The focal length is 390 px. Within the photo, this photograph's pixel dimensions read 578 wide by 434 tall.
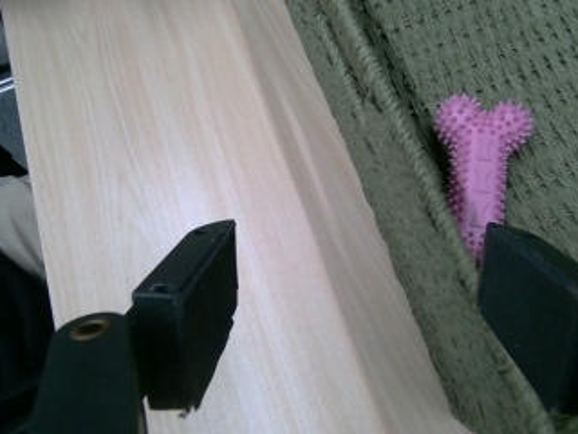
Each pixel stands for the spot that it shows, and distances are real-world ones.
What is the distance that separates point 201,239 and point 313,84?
0.235m

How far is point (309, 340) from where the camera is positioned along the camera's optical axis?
242 mm

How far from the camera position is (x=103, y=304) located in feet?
0.903

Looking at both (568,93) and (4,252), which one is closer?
(568,93)

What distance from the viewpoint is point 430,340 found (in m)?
0.208

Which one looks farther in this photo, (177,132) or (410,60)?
(177,132)

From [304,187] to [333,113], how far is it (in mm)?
57

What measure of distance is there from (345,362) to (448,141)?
151mm

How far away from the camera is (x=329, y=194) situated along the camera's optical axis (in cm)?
26.8

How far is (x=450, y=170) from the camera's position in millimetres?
237

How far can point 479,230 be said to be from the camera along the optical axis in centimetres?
21.1

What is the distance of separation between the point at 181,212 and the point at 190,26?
0.163 metres

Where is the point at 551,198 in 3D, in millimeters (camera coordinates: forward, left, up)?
(234, -166, 12)

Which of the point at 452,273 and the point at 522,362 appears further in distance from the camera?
the point at 452,273

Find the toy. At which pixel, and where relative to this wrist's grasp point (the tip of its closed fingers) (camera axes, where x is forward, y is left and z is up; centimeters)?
(481, 170), offset (10.8, -9.4, 3.3)

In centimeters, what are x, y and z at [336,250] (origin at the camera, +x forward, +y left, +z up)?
(25.6, -3.2, -2.2)

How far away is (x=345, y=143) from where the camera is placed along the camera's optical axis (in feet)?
0.889

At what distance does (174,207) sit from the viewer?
0.287 m
